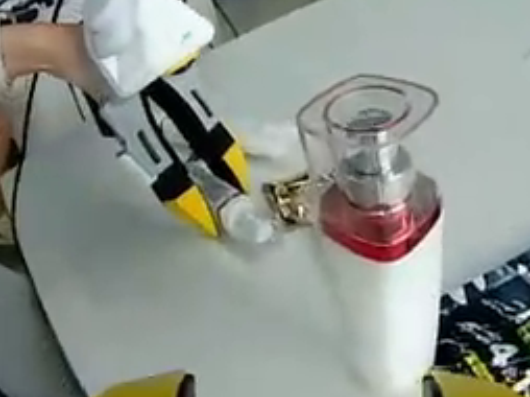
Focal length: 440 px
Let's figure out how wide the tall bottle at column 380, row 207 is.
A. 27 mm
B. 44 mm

B. 44 mm

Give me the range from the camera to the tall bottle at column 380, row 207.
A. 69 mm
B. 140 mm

B. 140 mm

